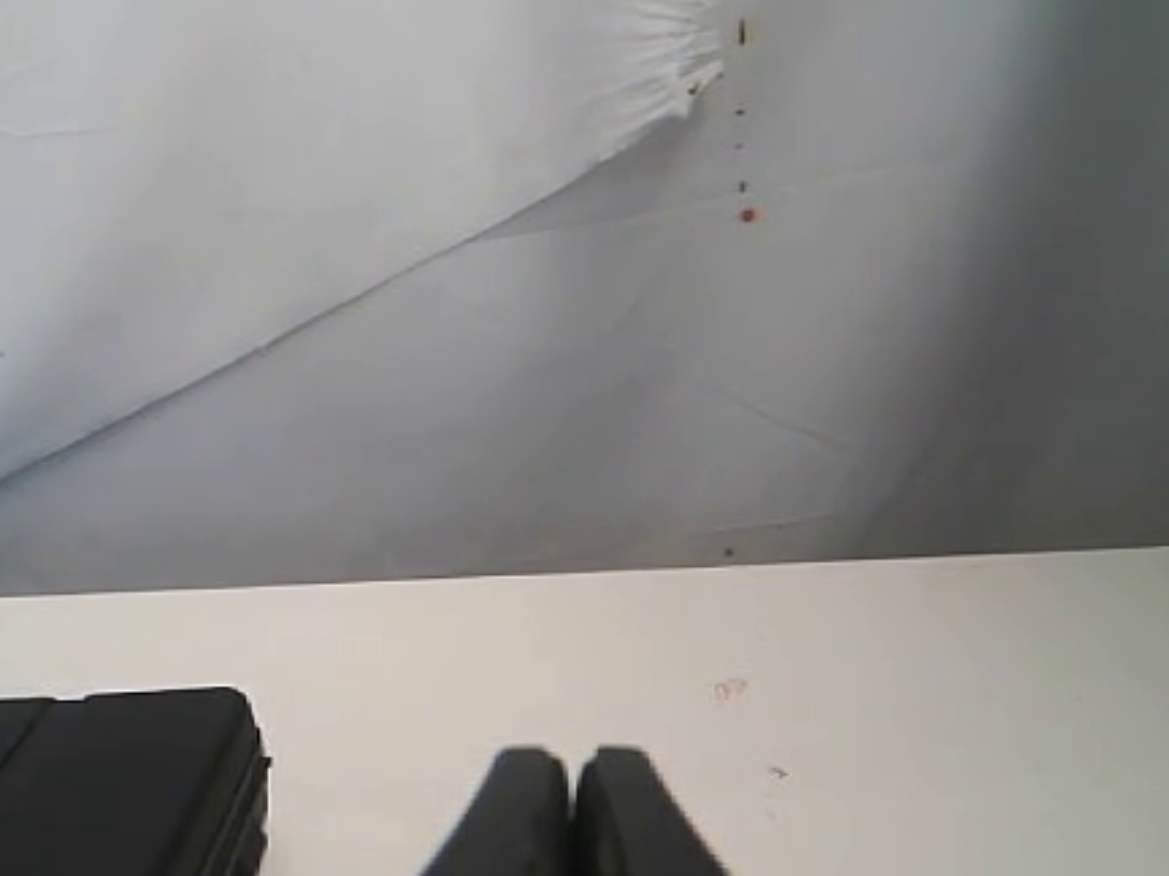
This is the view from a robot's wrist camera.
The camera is 30 cm above the table.
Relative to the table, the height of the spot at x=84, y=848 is 6 cm.
